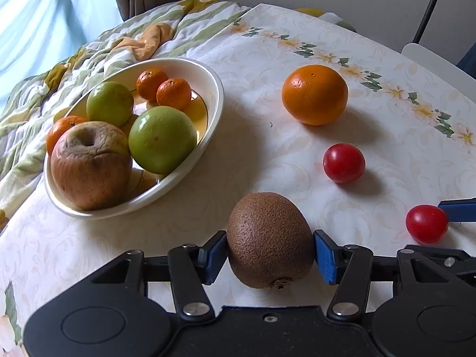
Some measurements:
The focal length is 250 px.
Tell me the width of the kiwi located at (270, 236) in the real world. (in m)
Approximately 0.047 m
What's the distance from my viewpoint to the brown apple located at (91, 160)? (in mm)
Approximately 137 mm
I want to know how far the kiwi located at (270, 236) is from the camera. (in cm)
Approximately 12.6 cm
